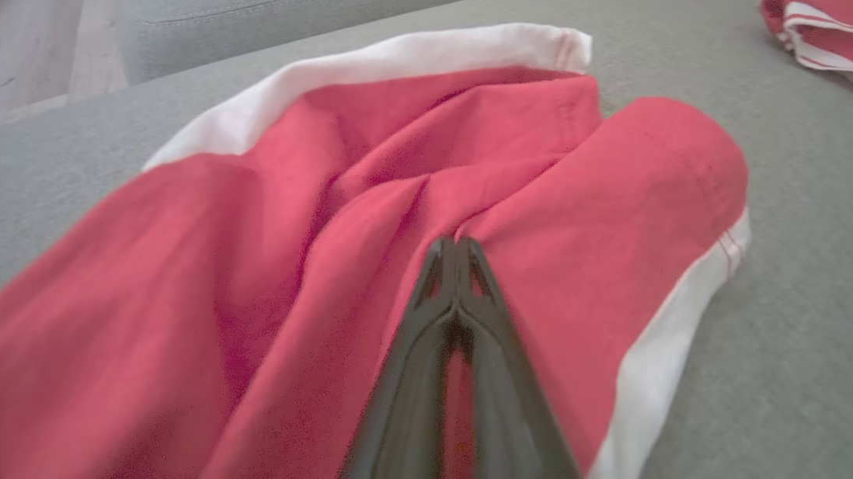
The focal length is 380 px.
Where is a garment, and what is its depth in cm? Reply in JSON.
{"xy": [172, 353], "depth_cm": 7.9}
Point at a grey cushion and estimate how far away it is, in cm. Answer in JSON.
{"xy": [815, 396], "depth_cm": 12.3}
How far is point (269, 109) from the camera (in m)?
0.13
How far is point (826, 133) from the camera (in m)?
0.20
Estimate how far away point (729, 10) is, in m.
0.31
